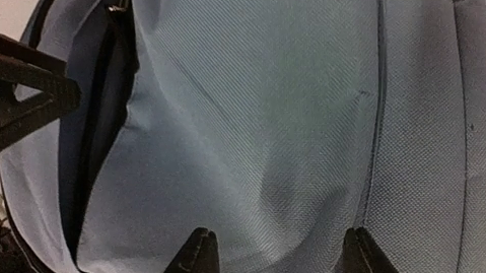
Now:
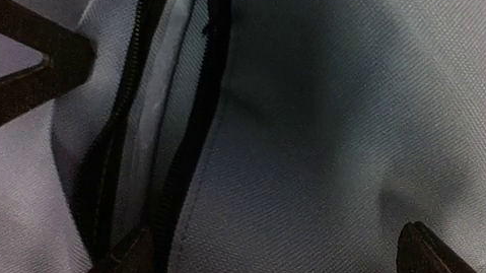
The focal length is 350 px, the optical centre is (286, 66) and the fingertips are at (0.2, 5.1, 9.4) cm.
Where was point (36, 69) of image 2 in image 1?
[47, 102]
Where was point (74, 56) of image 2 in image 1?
[66, 93]
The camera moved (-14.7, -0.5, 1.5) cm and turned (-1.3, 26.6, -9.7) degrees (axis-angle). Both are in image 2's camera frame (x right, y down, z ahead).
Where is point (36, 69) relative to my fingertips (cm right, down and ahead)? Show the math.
Match in image 1: (47, 102)
Lens distortion: too large to triangulate
Depth by eye ≈ 8.9 cm
Right of the camera ≈ -7.8 cm
Down from the camera ≈ 0.1 cm
From the fingertips = (right, down, depth) - fingertips = (-7.8, 0.1, 8.9) - (0.2, 5.1, 9.4) = (-8.0, -5.0, -0.5) cm
Between the fingers? no
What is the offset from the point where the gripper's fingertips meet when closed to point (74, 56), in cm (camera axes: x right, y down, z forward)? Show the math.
Match in image 1: (66, 93)
Lens distortion: too large to triangulate
Depth by eye ≈ 10.1 cm
Right of the camera ≈ -7.0 cm
Down from the camera ≈ -0.3 cm
From the fingertips = (right, down, depth) - fingertips = (-7.0, -0.3, 10.1) - (0.2, 5.1, 9.4) = (-7.2, -5.4, 0.7) cm
Between the fingers? no
